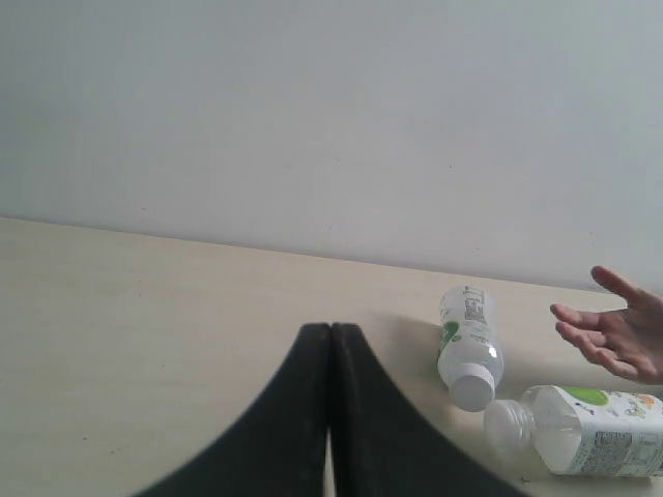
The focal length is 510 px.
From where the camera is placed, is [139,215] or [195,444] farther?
[139,215]

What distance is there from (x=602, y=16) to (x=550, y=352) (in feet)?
1.432

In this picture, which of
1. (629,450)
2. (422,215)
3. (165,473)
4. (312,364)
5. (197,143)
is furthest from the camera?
(422,215)

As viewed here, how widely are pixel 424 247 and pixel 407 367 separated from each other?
280 mm

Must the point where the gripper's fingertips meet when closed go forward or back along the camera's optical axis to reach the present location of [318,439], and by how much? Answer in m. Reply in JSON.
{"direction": "back", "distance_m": 0.047}

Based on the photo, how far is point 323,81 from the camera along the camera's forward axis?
643 mm

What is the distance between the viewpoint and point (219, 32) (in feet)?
1.961

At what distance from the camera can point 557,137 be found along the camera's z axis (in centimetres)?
73.3

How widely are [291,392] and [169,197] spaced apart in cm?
62.7

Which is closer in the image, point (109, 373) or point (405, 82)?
point (109, 373)

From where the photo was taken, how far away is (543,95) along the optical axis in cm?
70.2

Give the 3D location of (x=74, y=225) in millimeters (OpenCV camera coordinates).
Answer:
(-332, 0, 667)

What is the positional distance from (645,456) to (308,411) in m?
0.438

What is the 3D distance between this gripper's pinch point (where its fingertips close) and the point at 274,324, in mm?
439

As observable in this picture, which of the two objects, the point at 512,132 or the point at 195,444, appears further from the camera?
the point at 512,132

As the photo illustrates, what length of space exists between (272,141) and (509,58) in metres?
0.327

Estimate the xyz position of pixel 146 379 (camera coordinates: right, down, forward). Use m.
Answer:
(-0.154, 0.129, 0.431)

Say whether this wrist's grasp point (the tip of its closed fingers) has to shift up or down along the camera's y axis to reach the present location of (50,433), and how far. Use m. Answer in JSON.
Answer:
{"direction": "down", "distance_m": 0.114}

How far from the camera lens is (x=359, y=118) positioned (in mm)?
671

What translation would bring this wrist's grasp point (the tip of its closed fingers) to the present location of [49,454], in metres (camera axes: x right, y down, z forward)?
(-0.190, 0.122, 0.226)

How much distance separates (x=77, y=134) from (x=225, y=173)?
180 mm

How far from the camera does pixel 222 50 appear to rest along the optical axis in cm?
60.7

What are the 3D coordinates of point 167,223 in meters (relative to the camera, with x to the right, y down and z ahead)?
(-0.219, -0.003, 0.689)

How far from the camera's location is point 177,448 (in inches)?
14.66

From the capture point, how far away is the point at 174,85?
24.23 inches

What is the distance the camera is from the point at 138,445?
368 mm

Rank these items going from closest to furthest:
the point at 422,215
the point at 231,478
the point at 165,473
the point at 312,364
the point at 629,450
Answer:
the point at 231,478 → the point at 312,364 → the point at 165,473 → the point at 629,450 → the point at 422,215
